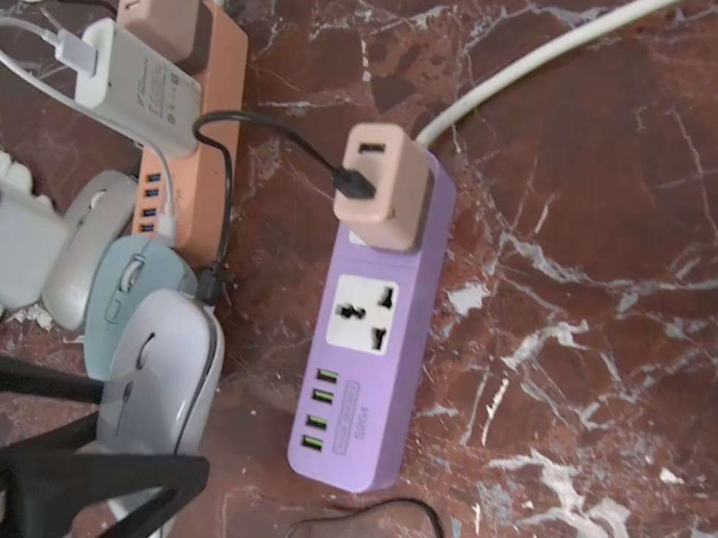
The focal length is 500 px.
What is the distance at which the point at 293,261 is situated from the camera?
316mm

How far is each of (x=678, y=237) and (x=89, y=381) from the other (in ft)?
0.915

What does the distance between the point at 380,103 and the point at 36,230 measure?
20.6cm

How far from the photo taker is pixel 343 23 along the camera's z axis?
0.345 m

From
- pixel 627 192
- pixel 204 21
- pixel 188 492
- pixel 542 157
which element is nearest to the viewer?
pixel 188 492

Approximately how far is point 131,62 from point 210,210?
0.272ft

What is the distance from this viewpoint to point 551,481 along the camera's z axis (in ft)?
0.708

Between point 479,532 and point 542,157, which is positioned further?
point 542,157

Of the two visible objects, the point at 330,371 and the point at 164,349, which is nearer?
the point at 164,349

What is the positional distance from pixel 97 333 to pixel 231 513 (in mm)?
123

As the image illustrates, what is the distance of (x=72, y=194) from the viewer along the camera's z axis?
0.431 metres

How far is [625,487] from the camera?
201 mm

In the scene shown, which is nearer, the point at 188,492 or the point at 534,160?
the point at 188,492

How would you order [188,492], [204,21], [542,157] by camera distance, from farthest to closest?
1. [204,21]
2. [542,157]
3. [188,492]

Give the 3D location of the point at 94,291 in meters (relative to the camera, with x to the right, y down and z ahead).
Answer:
(-0.152, 0.015, 0.311)

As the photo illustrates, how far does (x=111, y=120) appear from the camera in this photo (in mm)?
296

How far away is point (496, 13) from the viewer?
29.4 centimetres

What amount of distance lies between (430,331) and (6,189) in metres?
0.180

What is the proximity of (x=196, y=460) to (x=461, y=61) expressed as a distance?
24.0 centimetres

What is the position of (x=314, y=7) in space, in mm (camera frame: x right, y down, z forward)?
(-27, -160, 361)

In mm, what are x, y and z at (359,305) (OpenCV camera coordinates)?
(2, 18, 251)

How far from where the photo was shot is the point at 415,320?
0.245m

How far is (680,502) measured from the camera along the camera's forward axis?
0.191 m
